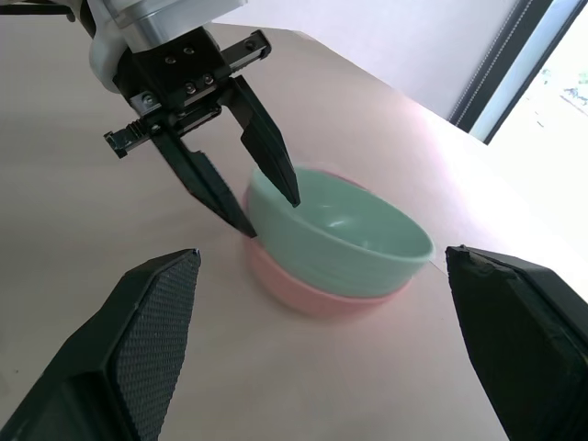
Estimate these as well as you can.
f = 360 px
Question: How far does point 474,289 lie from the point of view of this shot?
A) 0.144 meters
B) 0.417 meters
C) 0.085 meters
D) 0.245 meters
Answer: C) 0.085 meters

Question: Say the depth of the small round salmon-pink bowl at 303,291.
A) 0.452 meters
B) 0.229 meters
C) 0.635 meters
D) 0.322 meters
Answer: B) 0.229 meters

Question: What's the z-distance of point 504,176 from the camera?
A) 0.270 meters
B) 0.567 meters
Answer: B) 0.567 meters

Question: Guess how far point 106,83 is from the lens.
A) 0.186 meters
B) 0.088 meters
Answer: A) 0.186 meters

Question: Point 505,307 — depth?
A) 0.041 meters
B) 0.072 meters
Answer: B) 0.072 meters

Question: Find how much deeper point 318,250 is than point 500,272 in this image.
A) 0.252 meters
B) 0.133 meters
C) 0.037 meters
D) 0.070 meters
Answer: B) 0.133 meters

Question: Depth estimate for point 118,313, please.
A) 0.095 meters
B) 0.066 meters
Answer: B) 0.066 meters

